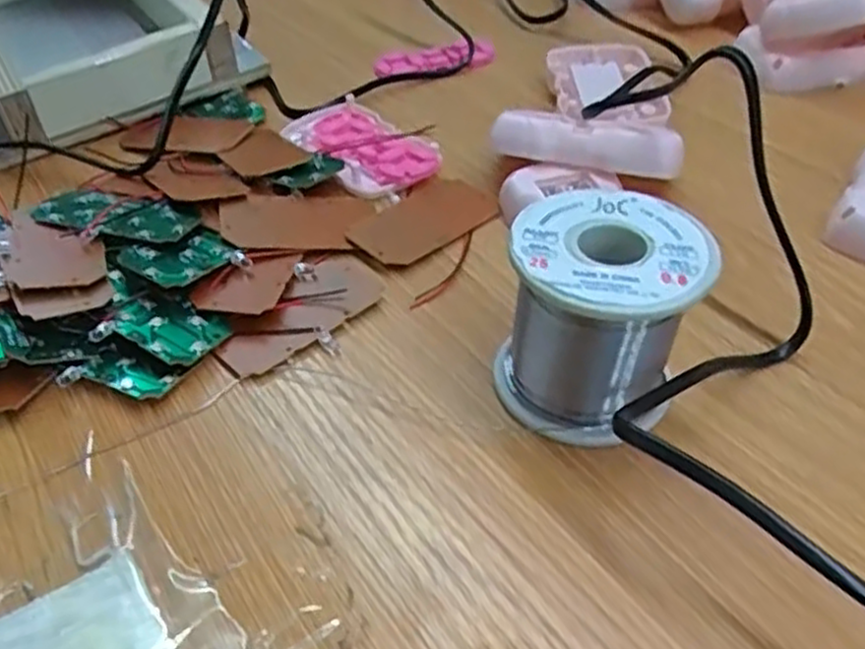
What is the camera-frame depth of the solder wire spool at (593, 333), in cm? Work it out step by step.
Edges: (596, 188), (596, 447)
Physical size parallel to the image plane ≈ 8.9 cm
Size in pixels = 447 - 188 = 259 px
Focal length ≈ 760 px
Depth = focal length × physical size / size in pixels = 760 × 8.9 / 259 = 26.1 cm
